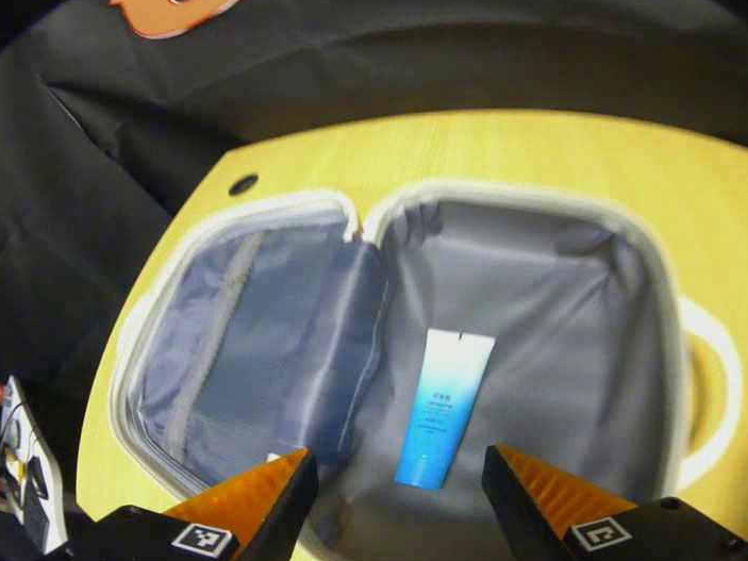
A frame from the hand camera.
To place the white-and-blue tube at [443, 407] at the small suitcase at [640, 279], the robot would have to move it horizontally to the right in the image.
Sliding the small suitcase at [640, 279] over to the white-and-blue tube at [443, 407] would move it in the image in this vertical direction: down.
